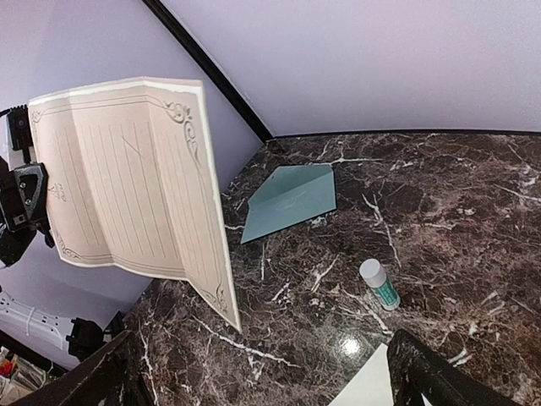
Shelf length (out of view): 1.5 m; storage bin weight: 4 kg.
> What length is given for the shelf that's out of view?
The shelf's length is given as 1.5 m.
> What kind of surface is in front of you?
It is a dark brown, marble-patterned tabletop with pale veins.
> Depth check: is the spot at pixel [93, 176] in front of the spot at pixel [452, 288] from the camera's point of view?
Yes.
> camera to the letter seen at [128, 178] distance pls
Around 21.7 cm.
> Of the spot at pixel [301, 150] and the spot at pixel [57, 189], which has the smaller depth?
The spot at pixel [57, 189].
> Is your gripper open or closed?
It's open.
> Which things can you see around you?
Cream folded paper with decorative corners, teal folded paper, small white-capped tube, white sheet, another robot arm
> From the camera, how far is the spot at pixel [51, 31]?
Around 53.4 cm.
